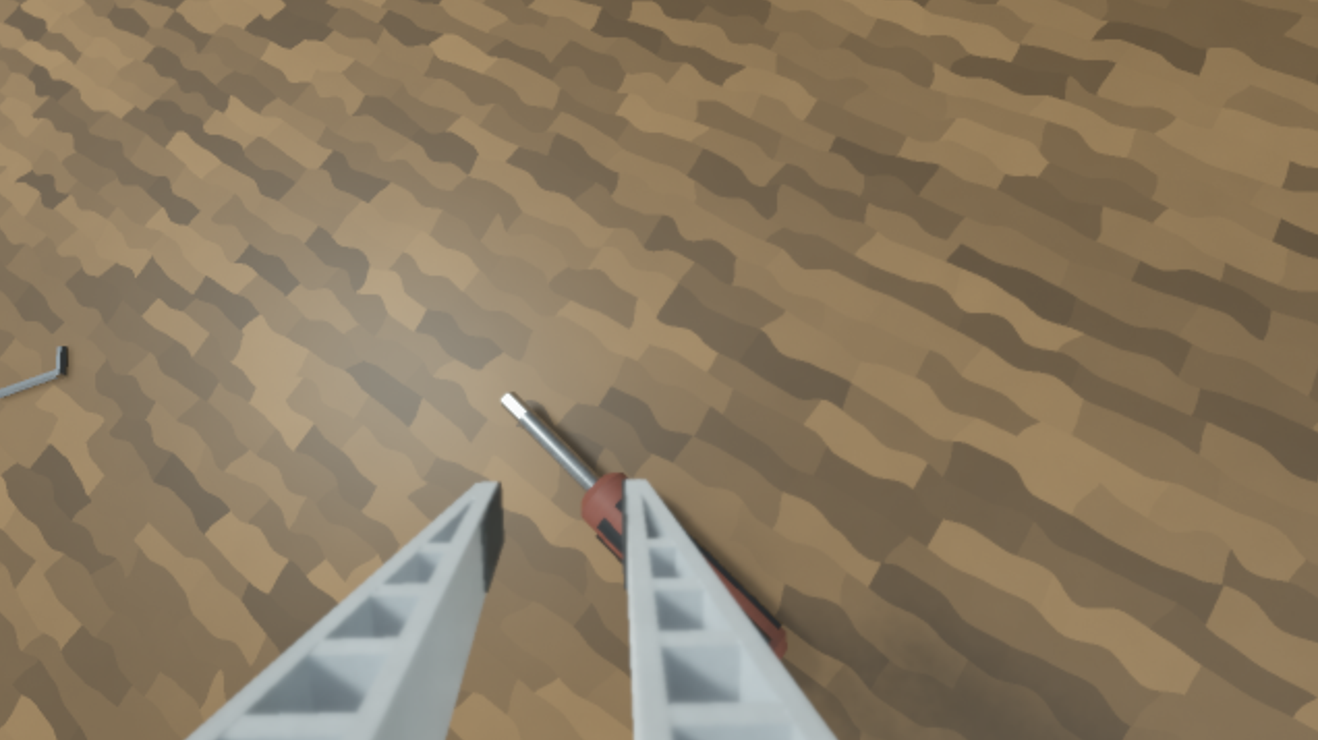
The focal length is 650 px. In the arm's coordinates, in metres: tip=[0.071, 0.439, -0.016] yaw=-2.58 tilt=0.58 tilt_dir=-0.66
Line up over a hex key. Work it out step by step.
Hex key: at (42, 378)
Going straight down, the gripper lands at: (632, 527)
Offset right in the picture ≈ -0.254 m
Offset up in the picture ≈ 0.068 m
Picture right, in the arm's axes = (cos(yaw), sin(yaw)) = (cos(-2.58), sin(-2.58)) = (-0.846, -0.533)
Picture up, in the arm's axes = (-sin(yaw), cos(yaw)) = (0.533, -0.846)
Move = offset right × picture right + offset up × picture up = -0.254 × (-0.846, -0.533) + 0.068 × (0.533, -0.846) = (0.251, 0.078) m
Goal = tip + move = (0.071, 0.439) + (0.251, 0.078) = (0.322, 0.517) m
Length of the move = √(0.251² + 0.078²) = 0.263 m
Already lined up (within 0.02 m)? 0.263 ≥ 0.02, so no
